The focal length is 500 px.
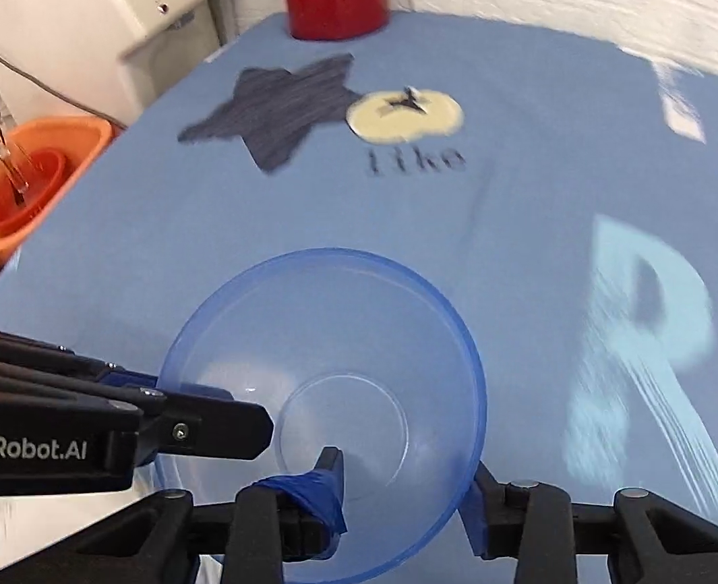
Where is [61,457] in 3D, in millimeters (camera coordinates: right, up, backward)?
(-61, -32, -85)

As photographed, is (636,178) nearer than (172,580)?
No

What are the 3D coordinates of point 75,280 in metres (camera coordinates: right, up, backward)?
(-0.245, 0.014, -0.385)

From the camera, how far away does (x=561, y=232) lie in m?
0.35

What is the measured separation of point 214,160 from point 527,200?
0.940 feet

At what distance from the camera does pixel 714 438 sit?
0.24 metres

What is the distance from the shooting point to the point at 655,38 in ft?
1.72

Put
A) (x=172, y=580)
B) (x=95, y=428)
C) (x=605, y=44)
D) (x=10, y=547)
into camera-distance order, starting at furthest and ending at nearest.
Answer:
(x=605, y=44), (x=10, y=547), (x=95, y=428), (x=172, y=580)

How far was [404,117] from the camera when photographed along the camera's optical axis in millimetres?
462

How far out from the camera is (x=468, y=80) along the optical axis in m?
0.50

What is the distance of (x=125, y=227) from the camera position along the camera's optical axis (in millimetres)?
415

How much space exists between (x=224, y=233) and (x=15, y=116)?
2.459 ft

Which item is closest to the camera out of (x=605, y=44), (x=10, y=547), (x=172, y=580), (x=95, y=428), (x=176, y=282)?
(x=172, y=580)

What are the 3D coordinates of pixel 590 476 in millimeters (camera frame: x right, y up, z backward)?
(125, -99, -239)

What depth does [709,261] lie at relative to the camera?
1.039 ft

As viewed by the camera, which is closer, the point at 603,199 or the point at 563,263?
the point at 563,263

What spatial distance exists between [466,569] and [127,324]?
0.929ft

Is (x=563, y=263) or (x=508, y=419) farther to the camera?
(x=563, y=263)

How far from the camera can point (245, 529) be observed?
3.02 inches

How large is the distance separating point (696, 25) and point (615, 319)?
495 millimetres

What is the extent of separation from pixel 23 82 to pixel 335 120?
2.117 feet

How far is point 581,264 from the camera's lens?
328 millimetres

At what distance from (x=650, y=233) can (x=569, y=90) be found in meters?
0.22
